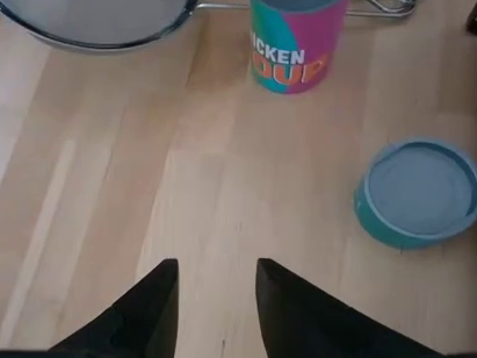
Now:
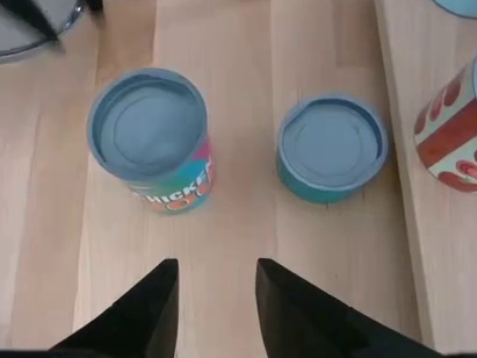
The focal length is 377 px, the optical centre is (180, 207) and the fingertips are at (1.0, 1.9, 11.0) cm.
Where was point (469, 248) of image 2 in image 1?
out of view
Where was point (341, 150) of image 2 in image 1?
[430, 198]
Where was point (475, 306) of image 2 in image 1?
out of view
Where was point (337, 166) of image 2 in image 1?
[421, 214]
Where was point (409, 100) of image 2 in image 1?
out of view
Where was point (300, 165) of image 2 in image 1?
[381, 204]
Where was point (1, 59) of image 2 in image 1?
[104, 52]
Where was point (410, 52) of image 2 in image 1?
out of view
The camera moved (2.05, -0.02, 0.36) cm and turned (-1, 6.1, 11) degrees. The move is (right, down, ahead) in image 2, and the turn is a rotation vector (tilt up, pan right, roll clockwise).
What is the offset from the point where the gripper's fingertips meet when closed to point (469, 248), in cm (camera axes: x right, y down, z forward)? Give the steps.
In image 1: out of view, so can't triangulate
Depth ≈ 19.1 cm
Right of the camera ≈ 14.8 cm
Down from the camera ≈ 2.1 cm
From the fingertips = (right, down, depth) − fingertips = (14.8, 2.1, 19.1) − (1.0, 1.9, 11.0) = (13.8, 0.2, 8.1) cm
Is that point where the fingertips would close? no
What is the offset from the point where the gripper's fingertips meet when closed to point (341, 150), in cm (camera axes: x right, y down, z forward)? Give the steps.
In image 1: (430, 198)
Lens distortion: small
With the camera's turn undone = (430, 198) rotated by (1, -6.1, -11) degrees = (370, 151)
Parallax in x = 370 − 341 = 29 px
Pixels from centre = 370 − 180 = 190 px
Depth = (focal length × move right − pixels from centre × move ahead) ÷ parallax = (377 × 2.05 − 190 × 0.36) ÷ 29 = (772.85 − 68.4) ÷ 29 = 704.45 ÷ 29 = 24.3 cm
Right of the camera = (x − centre x) × depth ÷ focal length = (341 − 180) × 24.3 ÷ 377 = 10.4 cm
Down from the camera = (y − centre y) × depth ÷ focal length = (150 − 207) × 24.3 ÷ 377 = -3.7 cm
From the fingertips = (right, down, depth) − fingertips = (10.4, -3.7, 24.3) − (1.0, 1.9, 11.0) = (9.4, -5.6, 13.3) cm
Is that point where the fingertips would close? no
